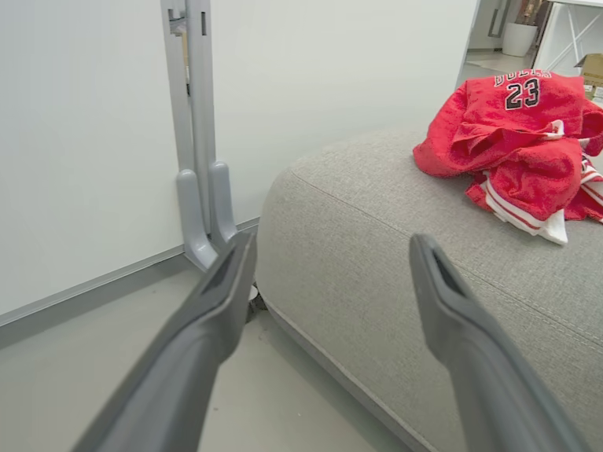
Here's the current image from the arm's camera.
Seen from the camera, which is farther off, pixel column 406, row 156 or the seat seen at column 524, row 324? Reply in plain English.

When pixel column 406, row 156 and the seat seen at column 524, row 324 are compared by camera distance, the farther is pixel column 406, row 156.

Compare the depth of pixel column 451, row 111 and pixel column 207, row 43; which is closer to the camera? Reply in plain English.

For pixel column 451, row 111 versus pixel column 207, row 43, closer to the camera is pixel column 451, row 111.

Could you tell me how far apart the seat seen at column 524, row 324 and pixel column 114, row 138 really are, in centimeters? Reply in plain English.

The distance separating the seat seen at column 524, row 324 and pixel column 114, row 138 is roughly 60.5cm.

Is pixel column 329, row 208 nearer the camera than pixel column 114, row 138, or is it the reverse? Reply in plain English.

Of pixel column 329, row 208 and pixel column 114, row 138, the camera is closer to pixel column 329, row 208.

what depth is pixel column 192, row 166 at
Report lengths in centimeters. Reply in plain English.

The camera sees pixel column 192, row 166 at a depth of 73.0cm.

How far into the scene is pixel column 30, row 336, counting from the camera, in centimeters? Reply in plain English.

The photo places pixel column 30, row 336 at a depth of 66.4cm.

